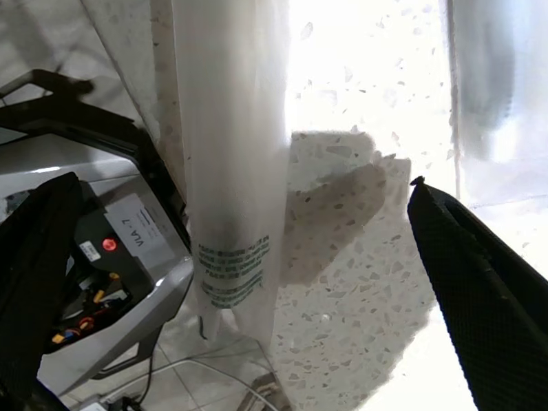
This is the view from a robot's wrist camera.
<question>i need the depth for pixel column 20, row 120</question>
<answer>About 75.1 centimeters from the camera.</answer>
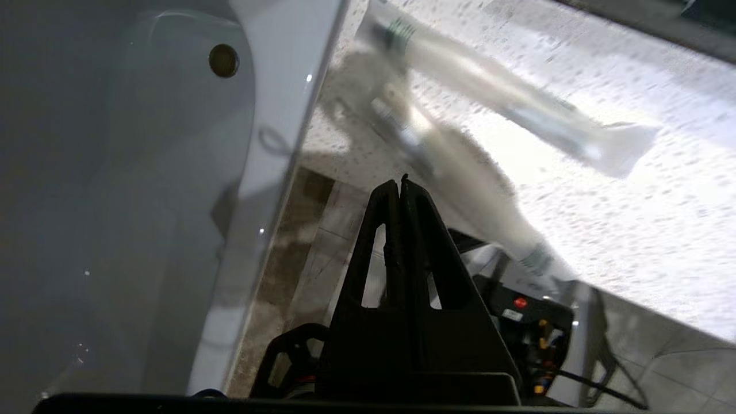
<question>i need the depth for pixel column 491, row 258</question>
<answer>About 92.4 centimeters from the camera.</answer>
